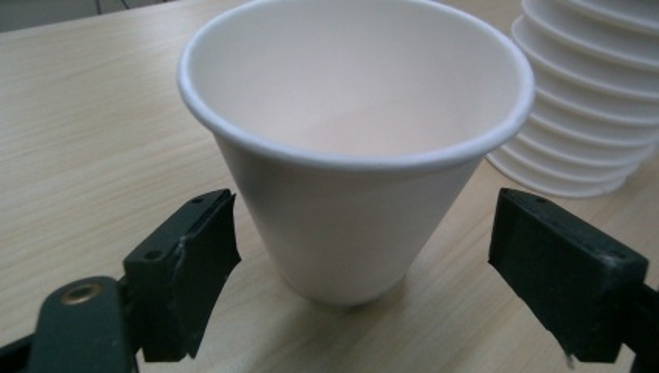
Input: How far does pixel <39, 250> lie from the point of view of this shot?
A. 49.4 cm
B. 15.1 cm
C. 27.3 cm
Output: B
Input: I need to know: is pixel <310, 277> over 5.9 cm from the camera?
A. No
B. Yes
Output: B
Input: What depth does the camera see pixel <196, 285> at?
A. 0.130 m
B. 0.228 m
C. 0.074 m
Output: C
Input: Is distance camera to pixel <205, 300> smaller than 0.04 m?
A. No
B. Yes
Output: A
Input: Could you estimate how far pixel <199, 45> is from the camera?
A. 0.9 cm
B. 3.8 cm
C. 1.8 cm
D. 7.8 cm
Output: D
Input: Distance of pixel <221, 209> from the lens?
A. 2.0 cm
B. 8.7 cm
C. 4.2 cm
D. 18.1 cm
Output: B
